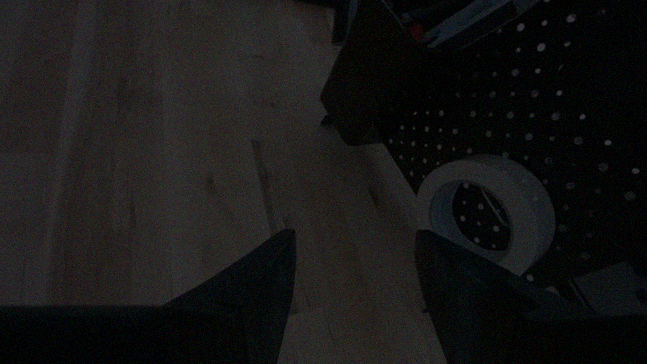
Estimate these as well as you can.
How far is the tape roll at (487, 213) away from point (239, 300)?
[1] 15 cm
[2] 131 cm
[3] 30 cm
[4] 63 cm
[3] 30 cm
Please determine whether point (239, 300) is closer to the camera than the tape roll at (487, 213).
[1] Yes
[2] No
[1] Yes
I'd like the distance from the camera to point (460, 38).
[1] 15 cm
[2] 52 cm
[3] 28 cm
[3] 28 cm
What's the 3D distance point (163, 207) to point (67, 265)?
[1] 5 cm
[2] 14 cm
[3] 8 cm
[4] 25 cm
[3] 8 cm
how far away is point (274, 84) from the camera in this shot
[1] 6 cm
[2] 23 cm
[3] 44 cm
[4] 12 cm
[3] 44 cm
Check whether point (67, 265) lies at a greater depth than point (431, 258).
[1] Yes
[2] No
[1] Yes
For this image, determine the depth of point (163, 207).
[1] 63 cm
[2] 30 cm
[2] 30 cm
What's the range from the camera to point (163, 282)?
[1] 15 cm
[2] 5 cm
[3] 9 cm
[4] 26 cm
[4] 26 cm
